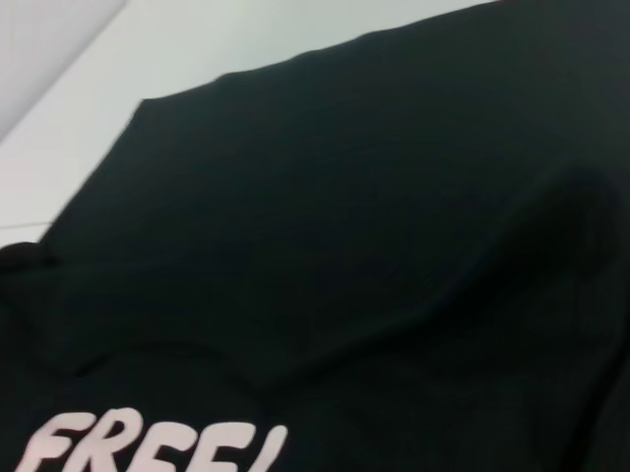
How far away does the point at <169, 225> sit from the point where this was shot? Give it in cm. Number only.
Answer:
48.9
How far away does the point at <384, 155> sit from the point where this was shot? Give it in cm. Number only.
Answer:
42.1
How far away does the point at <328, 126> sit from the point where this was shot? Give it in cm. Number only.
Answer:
48.1
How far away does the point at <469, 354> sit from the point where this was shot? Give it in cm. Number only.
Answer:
28.8
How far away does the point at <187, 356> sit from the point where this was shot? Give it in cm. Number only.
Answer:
37.0
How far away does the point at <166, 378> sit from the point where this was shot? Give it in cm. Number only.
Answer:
36.5
